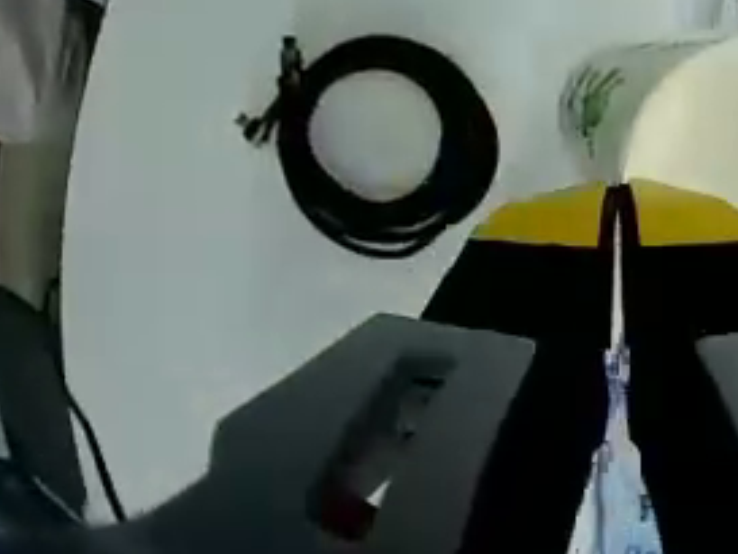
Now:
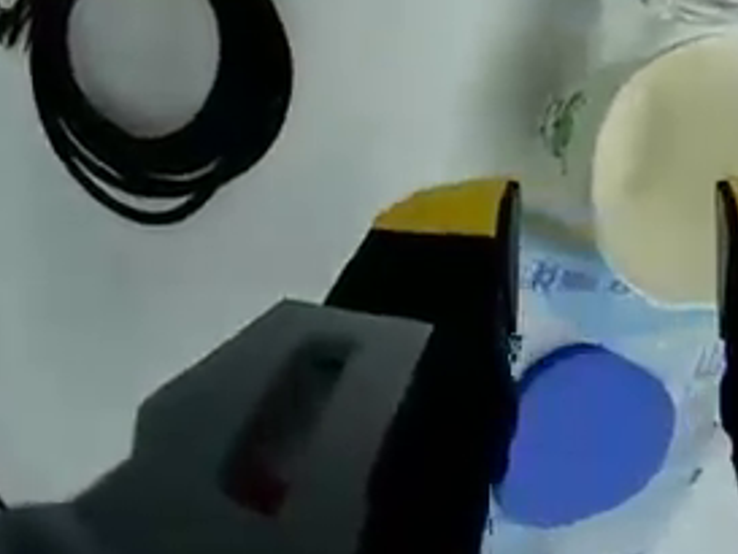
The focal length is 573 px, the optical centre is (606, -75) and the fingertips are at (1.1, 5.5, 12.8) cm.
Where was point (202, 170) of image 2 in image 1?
[429, 220]
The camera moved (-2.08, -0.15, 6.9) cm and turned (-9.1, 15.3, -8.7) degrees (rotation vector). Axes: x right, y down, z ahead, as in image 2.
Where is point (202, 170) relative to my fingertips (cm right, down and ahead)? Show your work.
In image 1: (429, 220)
Lens distortion: too large to triangulate
Depth ≈ 14.4 cm
Right of the camera ≈ -13.7 cm
Down from the camera ≈ 8.3 cm
Offset = (right, down, depth) − fingertips = (-13.7, 8.3, 14.4) − (1.1, 5.5, 12.8) = (-14.8, 2.8, 1.6) cm
If I closed now, would that point be between the fingertips? no
